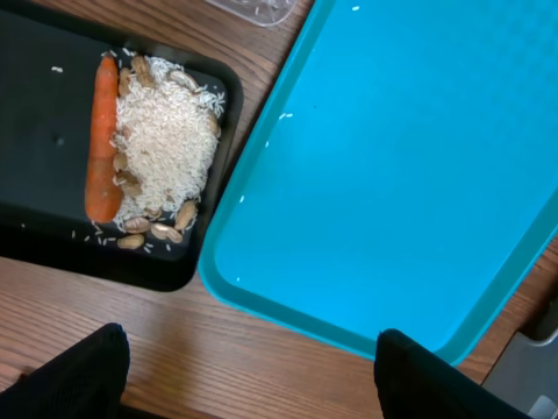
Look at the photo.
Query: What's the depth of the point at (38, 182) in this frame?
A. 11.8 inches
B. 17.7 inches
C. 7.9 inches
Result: A
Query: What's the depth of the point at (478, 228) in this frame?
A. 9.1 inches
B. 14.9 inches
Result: B
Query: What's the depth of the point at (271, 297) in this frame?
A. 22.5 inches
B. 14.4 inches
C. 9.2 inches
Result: B
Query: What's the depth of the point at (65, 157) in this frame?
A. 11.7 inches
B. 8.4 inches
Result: A
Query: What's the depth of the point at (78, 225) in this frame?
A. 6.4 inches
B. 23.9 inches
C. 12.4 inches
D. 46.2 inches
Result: C
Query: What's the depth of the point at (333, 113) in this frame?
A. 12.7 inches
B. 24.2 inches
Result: A
